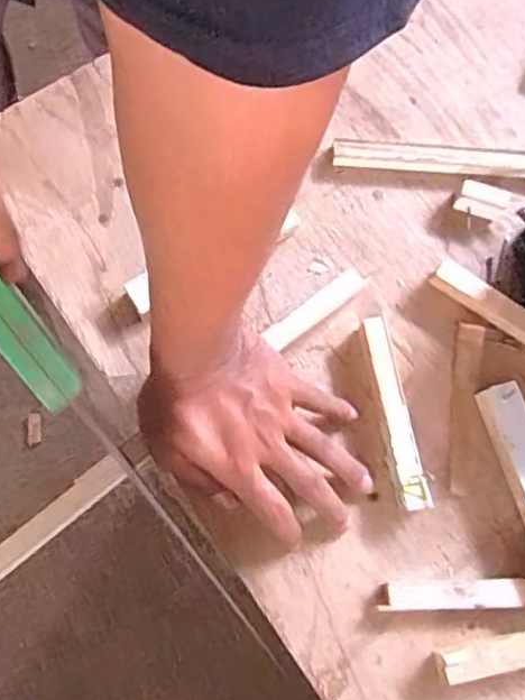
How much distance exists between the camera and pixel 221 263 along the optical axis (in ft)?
1.054

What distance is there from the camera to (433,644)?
0.474 meters

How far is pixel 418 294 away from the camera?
0.541 metres

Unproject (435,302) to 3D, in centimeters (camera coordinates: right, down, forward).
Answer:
(13.5, -3.7, 53.7)

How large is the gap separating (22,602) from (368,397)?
2.856 ft

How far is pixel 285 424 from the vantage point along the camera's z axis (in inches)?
18.44

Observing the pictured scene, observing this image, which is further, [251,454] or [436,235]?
[436,235]

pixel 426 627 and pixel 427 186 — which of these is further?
pixel 427 186

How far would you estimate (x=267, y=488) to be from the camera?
0.457 m

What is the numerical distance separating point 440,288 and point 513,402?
0.338 ft

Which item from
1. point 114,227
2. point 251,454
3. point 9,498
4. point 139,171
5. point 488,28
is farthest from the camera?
point 9,498

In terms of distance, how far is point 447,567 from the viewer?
1.621 feet

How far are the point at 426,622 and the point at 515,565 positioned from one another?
77 millimetres

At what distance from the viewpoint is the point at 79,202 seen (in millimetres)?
536

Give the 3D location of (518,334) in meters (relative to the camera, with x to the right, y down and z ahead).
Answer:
(0.195, -0.012, 0.526)

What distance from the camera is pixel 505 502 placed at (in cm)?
50.3

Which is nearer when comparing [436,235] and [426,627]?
[426,627]

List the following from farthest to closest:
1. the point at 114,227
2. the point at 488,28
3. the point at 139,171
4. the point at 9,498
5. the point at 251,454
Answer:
the point at 9,498, the point at 488,28, the point at 114,227, the point at 251,454, the point at 139,171

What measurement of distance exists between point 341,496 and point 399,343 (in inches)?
5.01

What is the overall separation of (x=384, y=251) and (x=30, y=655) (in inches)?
36.97

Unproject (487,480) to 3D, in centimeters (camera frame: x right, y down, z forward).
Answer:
(16.6, 9.6, 50.7)

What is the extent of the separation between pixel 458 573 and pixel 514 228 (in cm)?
27.4

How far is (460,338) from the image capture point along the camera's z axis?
0.533 m
